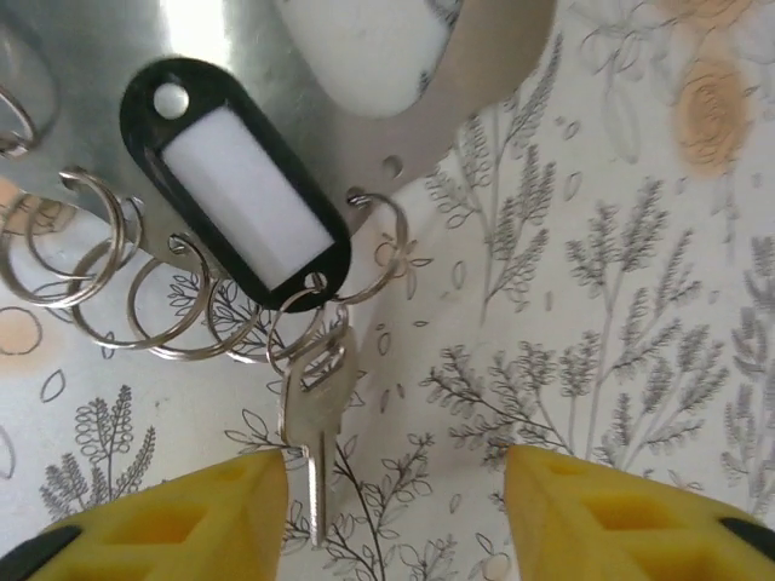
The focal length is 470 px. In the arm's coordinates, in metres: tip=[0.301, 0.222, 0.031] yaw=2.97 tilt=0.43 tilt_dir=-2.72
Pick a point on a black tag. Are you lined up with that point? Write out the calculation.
Black tag: at (244, 195)
Where the gripper would land: (366, 427)
Gap right in the picture ~ -0.025 m
Gap up in the picture ~ 0.054 m
Picture right, in the arm's axes = (cos(yaw), sin(yaw)) = (cos(2.97), sin(2.97)) = (-0.985, 0.171)
Picture up, in the arm's axes = (-sin(yaw), cos(yaw)) = (-0.171, -0.985)
Move = gap right * picture right + gap up * picture up = -0.025 * (-0.985, 0.171) + 0.054 * (-0.171, -0.985) = (0.015, -0.057) m
Target = tip + move = (0.301, 0.222) + (0.015, -0.057) = (0.316, 0.165) m
Distance to move = sqrt(0.015**2 + (-0.057)**2) = 0.059 m
Lined up (within 0.02 m)? 0.059 >= 0.02, so no
